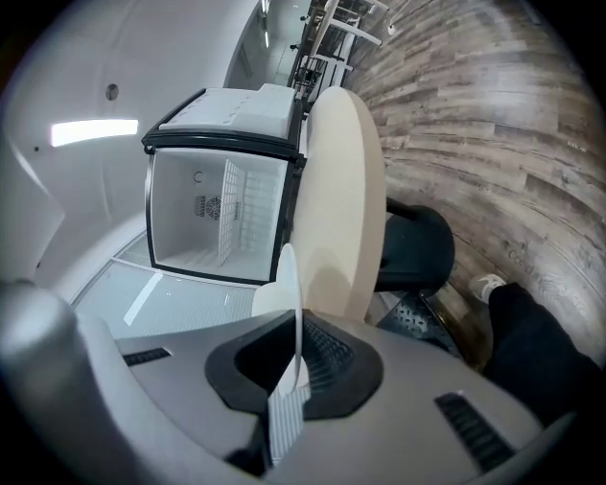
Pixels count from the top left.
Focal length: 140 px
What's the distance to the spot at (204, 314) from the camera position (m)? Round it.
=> 0.80 meters
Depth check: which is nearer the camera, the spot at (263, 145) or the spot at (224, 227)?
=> the spot at (263, 145)
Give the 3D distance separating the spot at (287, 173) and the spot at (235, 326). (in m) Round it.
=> 0.39 meters
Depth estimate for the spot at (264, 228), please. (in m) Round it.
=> 0.63 meters
